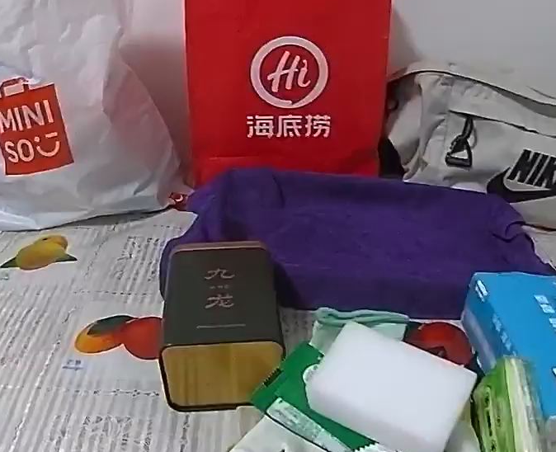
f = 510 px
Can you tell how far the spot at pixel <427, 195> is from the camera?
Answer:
58.9 centimeters.
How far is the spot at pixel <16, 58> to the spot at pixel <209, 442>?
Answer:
39.8 centimeters.
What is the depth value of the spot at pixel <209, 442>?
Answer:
30.6 centimeters.
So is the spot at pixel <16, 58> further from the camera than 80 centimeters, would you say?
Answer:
No.
